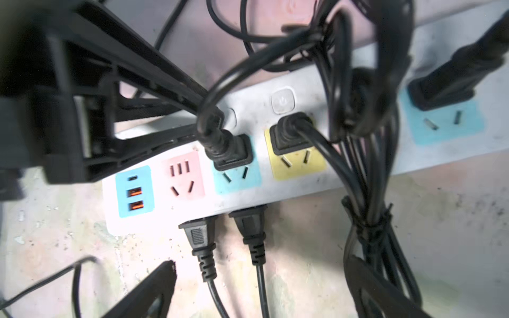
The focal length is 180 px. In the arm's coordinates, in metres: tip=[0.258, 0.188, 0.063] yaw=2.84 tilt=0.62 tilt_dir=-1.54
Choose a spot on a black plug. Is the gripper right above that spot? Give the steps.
Black plug: at (287, 140)
Where the gripper would land: (271, 238)
Gap right in the picture ~ 0.016 m
Gap up in the picture ~ 0.066 m
Picture right, in the arm's axes = (cos(yaw), sin(yaw)) = (cos(2.84), sin(2.84)) = (-0.955, 0.297)
Picture up, in the arm's axes = (-sin(yaw), cos(yaw)) = (-0.297, -0.955)
Move = gap right * picture right + gap up * picture up = 0.016 * (-0.955, 0.297) + 0.066 * (-0.297, -0.955) = (-0.035, -0.058) m
New position = tip + move = (0.258, 0.188) + (-0.035, -0.058) = (0.223, 0.130) m
Distance to move = sqrt((-0.035)**2 + (-0.058)**2) = 0.068 m
Lined up (within 0.02 m)? 0.068 >= 0.02, so no
